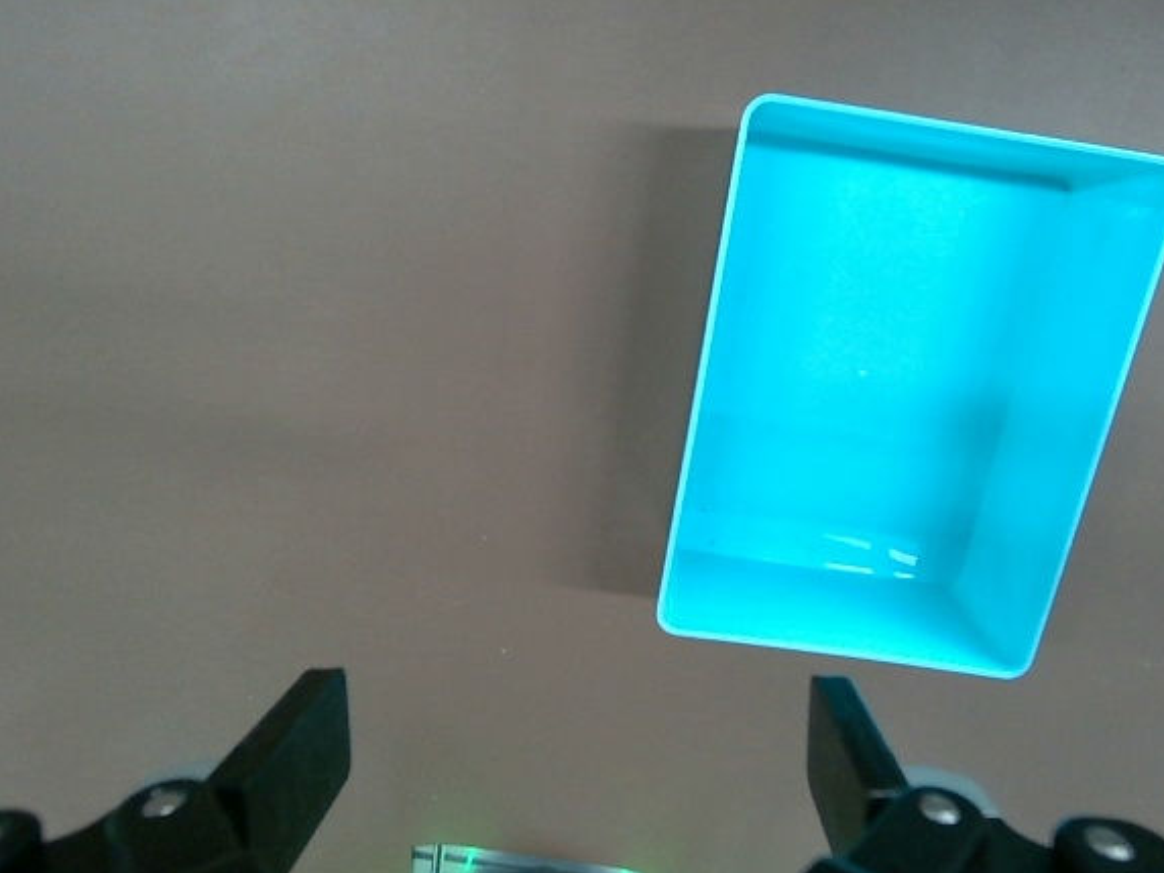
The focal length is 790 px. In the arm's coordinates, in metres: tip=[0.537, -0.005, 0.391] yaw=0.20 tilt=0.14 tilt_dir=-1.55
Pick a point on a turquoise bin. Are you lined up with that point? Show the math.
Turquoise bin: at (928, 302)
Where the gripper would land: (629, 350)
Offset right in the picture ~ 0.204 m
Offset up in the picture ~ 0.033 m
Picture right, in the arm's axes = (cos(yaw), sin(yaw)) = (cos(0.20), sin(0.20)) = (0.980, 0.199)
Picture up, in the arm's axes = (-sin(yaw), cos(yaw)) = (-0.199, 0.980)
Move = offset right * picture right + offset up * picture up = 0.204 * (0.980, 0.199) + 0.033 * (-0.199, 0.980) = (0.193, 0.073) m
Goal = tip + move = (0.537, -0.005) + (0.193, 0.073) = (0.730, 0.068) m
Length of the move = sqrt(0.193**2 + 0.073**2) = 0.206 m
Lined up (within 0.02 m)? 0.206 >= 0.02, so no
